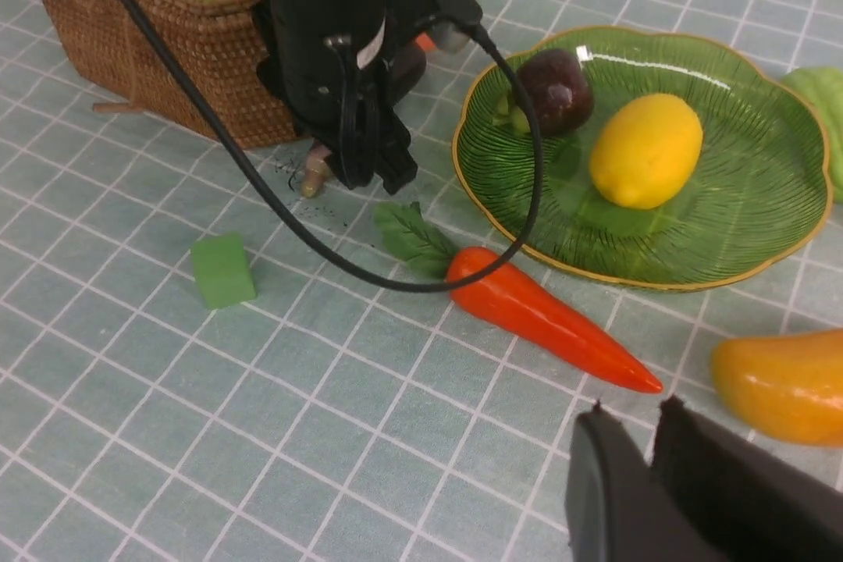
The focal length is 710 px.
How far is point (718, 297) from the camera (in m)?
0.47
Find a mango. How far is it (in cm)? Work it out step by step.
Pixel: (781, 387)
Edge pixels: (776, 336), (776, 439)
Apparent span = 439 - 336 = 103 px
Real span ~ 5.7 cm
Depth = focal length * real span / apparent span = 710 * 5.7 / 103 = 39.3 cm
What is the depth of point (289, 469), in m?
0.42
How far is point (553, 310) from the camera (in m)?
0.44
